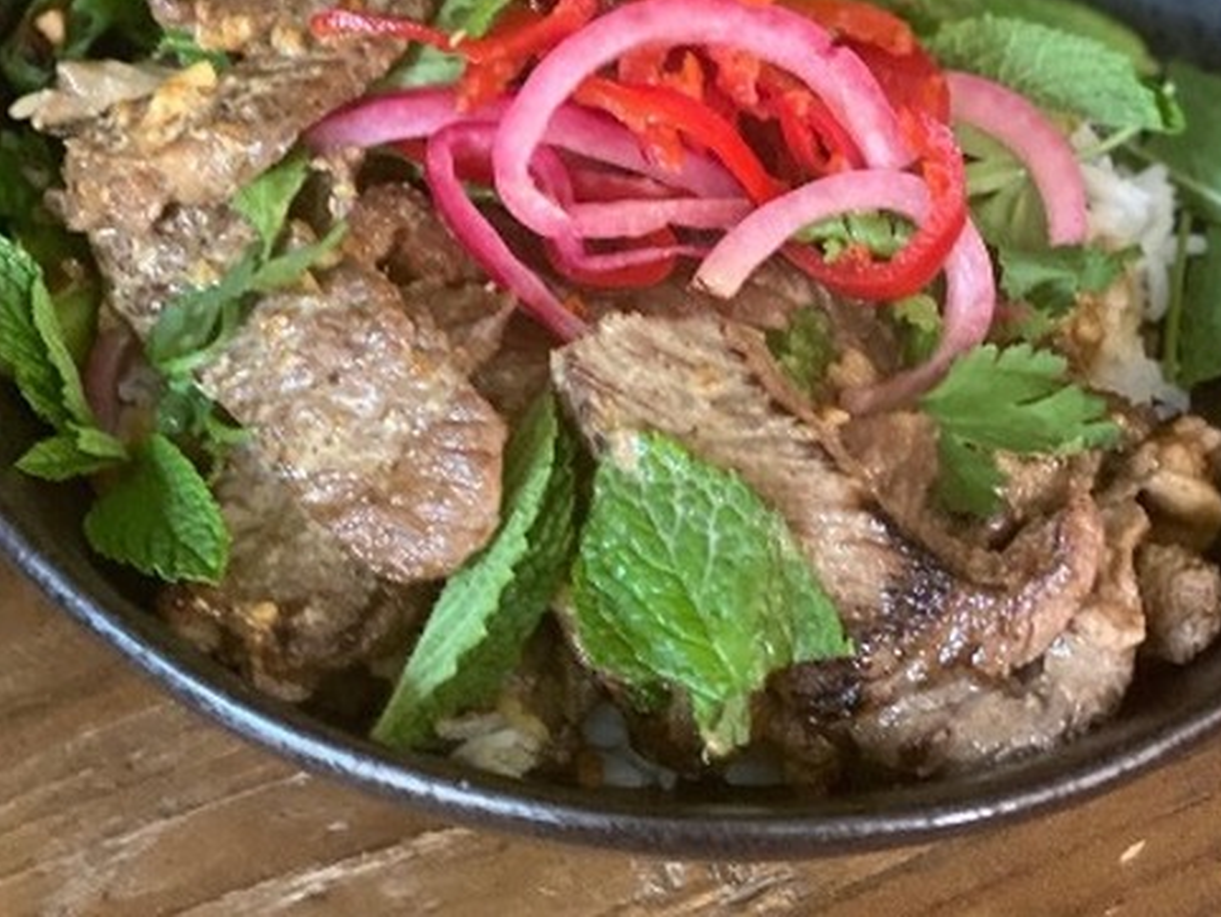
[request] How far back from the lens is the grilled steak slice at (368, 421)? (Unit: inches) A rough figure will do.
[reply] ~20 in
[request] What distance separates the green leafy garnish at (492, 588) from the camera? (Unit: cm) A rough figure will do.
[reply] ~50 cm
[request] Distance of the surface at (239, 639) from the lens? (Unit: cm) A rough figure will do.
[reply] ~51 cm
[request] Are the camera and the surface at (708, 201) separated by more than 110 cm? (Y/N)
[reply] N
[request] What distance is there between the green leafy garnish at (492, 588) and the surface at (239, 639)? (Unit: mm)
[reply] ~35 mm
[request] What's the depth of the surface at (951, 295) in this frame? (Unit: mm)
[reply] ~527 mm
